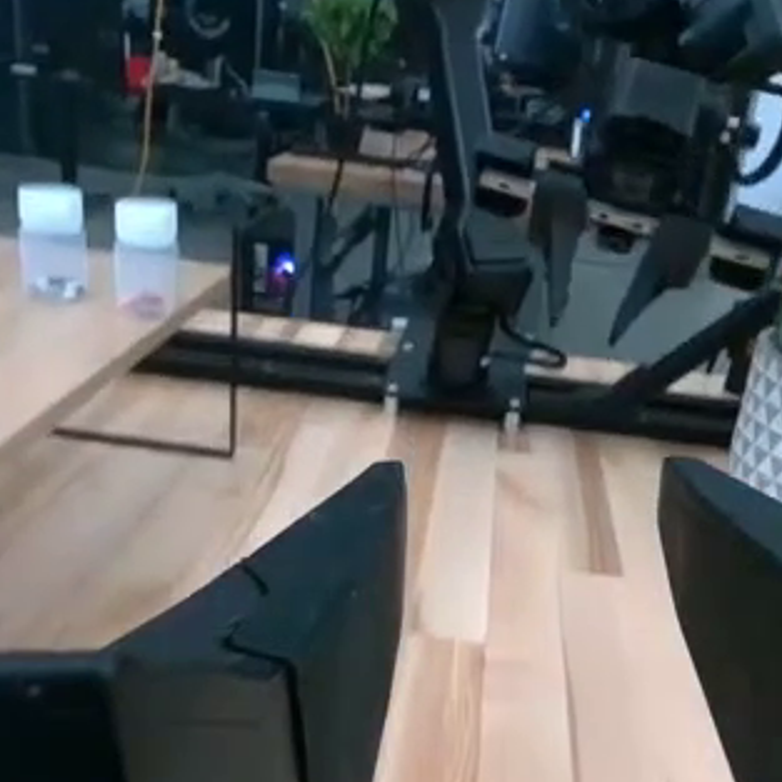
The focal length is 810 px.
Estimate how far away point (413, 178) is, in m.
2.00
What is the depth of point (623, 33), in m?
0.50
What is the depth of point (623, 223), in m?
0.46
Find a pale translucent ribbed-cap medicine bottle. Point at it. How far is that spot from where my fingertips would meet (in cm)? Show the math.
Where the fingertips would meet: pixel (532, 498), depth ≈ 11.0 cm
Pale translucent ribbed-cap medicine bottle: pixel (146, 213), depth ≈ 44.1 cm
Ahead = object depth - fingertip depth = 44.1 - 11.0 = 33.1 cm
Right of the fingertips ≈ -18.0 cm
Down from the fingertips ≈ -9.7 cm
Distance = √(ahead² + right² + down²) = √(33.1² + (-18.0)² + (-9.7)²) = 38.9 cm
